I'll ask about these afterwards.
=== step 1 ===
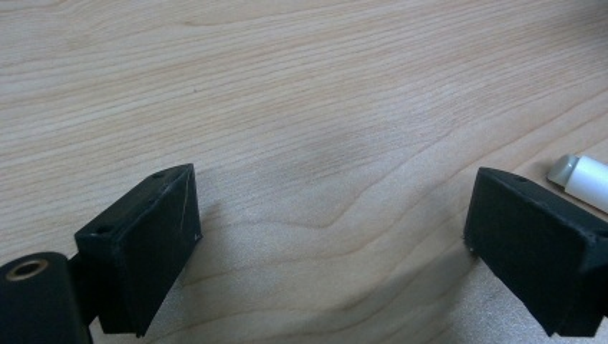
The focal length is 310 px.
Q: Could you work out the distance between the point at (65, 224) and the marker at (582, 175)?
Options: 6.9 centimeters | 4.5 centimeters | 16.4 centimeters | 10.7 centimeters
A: 16.4 centimeters
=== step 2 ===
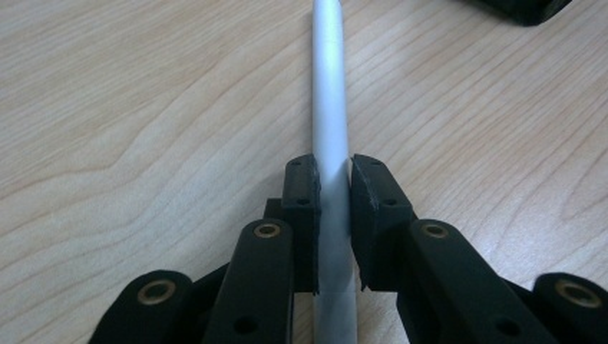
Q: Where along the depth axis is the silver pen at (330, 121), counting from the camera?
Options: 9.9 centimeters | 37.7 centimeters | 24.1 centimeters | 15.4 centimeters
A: 9.9 centimeters
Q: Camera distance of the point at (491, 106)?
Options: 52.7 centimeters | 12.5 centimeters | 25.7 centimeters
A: 12.5 centimeters
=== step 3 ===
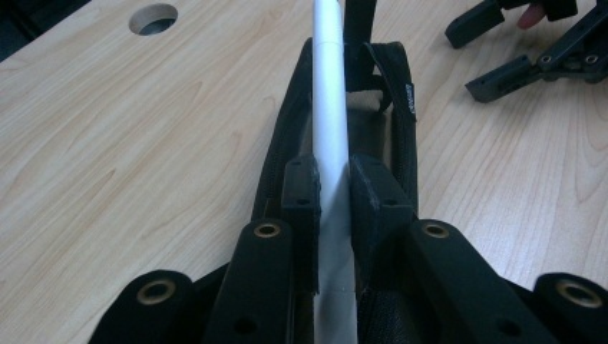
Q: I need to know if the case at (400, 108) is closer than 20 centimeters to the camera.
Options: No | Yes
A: Yes
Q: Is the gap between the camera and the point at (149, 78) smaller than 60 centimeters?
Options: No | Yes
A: Yes
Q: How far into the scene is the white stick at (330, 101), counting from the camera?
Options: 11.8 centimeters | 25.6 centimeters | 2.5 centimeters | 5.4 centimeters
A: 11.8 centimeters
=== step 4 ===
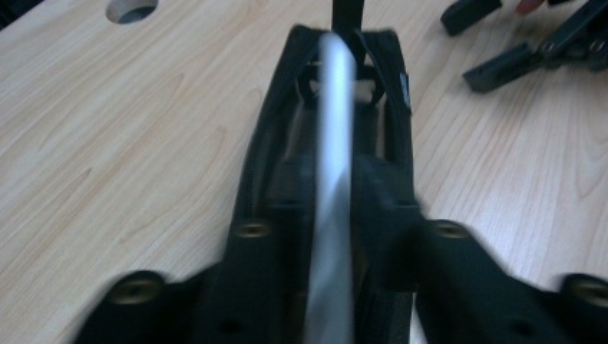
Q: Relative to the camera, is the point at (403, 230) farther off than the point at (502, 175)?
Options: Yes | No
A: No
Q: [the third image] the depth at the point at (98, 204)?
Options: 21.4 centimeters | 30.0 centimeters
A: 21.4 centimeters
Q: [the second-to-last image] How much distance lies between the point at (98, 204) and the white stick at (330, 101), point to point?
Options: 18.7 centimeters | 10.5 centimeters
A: 18.7 centimeters
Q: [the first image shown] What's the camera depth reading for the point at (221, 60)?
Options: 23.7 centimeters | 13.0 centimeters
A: 13.0 centimeters
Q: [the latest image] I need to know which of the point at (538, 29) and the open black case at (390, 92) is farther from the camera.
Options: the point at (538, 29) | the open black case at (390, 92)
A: the point at (538, 29)
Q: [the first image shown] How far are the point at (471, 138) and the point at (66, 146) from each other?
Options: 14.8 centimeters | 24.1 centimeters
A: 14.8 centimeters
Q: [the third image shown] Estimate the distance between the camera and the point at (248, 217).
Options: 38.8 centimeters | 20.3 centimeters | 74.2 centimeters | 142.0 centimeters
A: 20.3 centimeters
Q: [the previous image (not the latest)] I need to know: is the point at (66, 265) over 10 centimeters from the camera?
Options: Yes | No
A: Yes
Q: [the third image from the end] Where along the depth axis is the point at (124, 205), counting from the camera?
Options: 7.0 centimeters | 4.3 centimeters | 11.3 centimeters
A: 11.3 centimeters
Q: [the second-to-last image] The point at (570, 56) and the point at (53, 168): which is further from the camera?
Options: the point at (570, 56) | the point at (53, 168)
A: the point at (53, 168)
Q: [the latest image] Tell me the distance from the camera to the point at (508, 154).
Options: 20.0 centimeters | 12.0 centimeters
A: 20.0 centimeters
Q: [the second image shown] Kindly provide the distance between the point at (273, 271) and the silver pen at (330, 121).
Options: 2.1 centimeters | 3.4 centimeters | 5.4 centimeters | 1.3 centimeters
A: 5.4 centimeters
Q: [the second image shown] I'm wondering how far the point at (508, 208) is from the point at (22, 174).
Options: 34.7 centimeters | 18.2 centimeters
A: 18.2 centimeters
